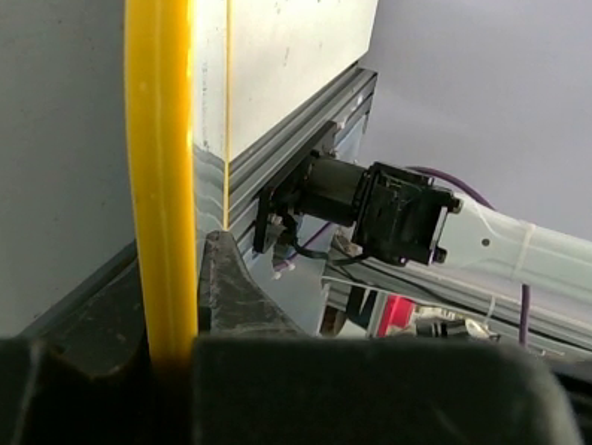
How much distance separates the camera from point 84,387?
0.043m

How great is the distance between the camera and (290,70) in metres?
0.478

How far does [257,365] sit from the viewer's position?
0.113 feet

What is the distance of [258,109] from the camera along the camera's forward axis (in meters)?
0.435

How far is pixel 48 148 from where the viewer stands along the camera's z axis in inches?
8.68

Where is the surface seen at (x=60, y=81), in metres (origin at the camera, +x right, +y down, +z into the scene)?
(-0.091, -0.054, 0.214)

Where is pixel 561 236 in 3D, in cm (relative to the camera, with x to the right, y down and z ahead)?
(22.0, 1.0, 52.3)

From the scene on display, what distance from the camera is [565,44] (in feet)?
2.391

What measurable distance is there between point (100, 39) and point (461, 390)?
0.230 m

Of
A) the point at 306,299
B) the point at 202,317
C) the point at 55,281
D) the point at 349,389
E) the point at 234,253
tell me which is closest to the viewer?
the point at 349,389

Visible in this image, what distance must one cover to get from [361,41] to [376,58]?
12.1 centimetres

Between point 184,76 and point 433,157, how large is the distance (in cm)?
82.4

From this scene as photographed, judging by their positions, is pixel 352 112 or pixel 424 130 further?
pixel 424 130

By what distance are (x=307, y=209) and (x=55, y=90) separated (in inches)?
15.46

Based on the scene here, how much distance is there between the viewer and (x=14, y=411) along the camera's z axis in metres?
0.037

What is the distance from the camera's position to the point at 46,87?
0.208 m

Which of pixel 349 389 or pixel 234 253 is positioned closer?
pixel 349 389

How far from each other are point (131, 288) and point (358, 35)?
0.629 meters

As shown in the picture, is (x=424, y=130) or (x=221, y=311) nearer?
(x=221, y=311)

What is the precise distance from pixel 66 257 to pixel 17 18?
11.3 centimetres

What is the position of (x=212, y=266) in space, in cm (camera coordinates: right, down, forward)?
(-1.6, 0.8, 11.4)

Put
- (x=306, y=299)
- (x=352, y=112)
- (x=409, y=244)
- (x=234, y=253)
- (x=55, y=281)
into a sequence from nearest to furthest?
(x=234, y=253), (x=55, y=281), (x=409, y=244), (x=352, y=112), (x=306, y=299)

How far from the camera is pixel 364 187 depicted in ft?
1.845
